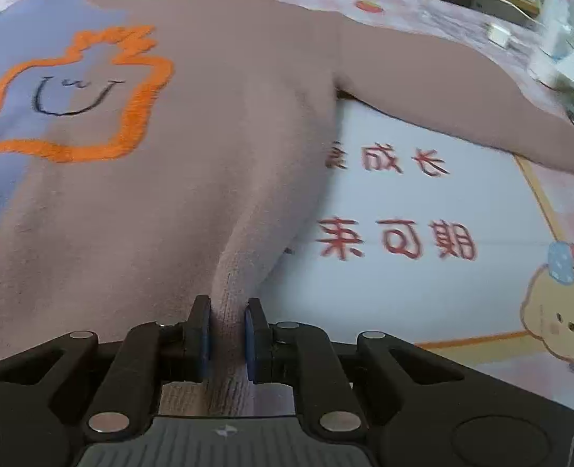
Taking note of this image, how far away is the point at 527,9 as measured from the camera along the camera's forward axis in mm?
513

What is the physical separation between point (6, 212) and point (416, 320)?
208mm

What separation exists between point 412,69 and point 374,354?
292mm

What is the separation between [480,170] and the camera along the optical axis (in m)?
0.26

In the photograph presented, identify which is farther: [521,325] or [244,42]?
[244,42]

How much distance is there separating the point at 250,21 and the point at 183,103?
0.422 feet

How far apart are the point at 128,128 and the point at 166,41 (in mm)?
107

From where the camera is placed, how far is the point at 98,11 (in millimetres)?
302

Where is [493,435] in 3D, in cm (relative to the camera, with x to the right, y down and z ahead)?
(3.5, 3.3, 5.2)

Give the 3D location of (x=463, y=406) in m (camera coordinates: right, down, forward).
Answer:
(0.032, 0.030, 0.060)

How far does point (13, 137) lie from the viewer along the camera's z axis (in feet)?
0.61

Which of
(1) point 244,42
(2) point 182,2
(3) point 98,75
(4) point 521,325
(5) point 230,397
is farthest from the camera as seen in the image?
(2) point 182,2

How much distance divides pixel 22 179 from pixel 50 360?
14.2 centimetres

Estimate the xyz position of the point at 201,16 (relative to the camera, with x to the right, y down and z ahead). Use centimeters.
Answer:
(-6.8, -18.6, 29.5)

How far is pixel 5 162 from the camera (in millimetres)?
176

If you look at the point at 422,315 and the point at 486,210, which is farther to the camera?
the point at 486,210

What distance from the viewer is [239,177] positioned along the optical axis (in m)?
0.19

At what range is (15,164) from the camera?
176mm

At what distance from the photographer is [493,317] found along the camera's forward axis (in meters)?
0.19

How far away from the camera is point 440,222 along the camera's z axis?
22.5 cm

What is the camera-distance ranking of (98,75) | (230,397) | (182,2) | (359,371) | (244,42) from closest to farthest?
(359,371), (230,397), (98,75), (244,42), (182,2)

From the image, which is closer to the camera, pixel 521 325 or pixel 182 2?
pixel 521 325

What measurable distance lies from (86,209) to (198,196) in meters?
0.05
